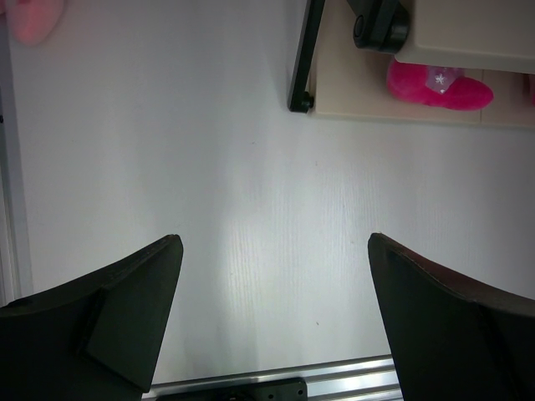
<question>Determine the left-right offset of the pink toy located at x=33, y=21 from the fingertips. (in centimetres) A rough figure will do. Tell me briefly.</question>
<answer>Should be 25 cm left.</answer>
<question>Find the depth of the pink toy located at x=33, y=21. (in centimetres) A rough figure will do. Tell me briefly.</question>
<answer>Somewhere near 33 cm.</answer>
